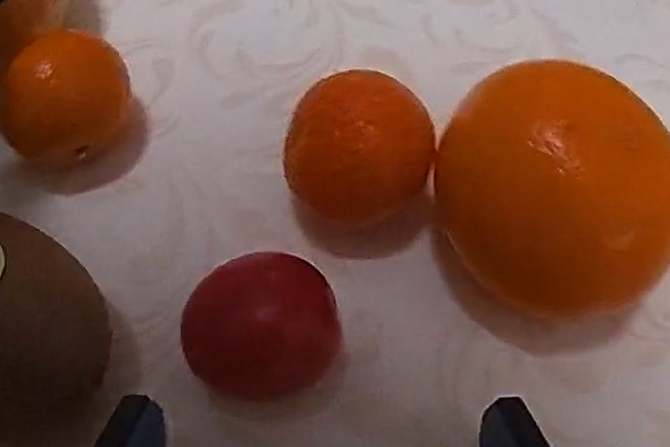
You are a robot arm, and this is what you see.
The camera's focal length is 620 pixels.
From the camera's view, which of left or right makes the statement 'the big orange at (561,187) lies to the ___ of the small red fruit at (263,327)' true?
=> right
If the big orange at (561,187) and the small red fruit at (263,327) were both pushed leftward across the camera's view, which of the big orange at (561,187) or the small red fruit at (263,327) would be in the lead?
=> the small red fruit
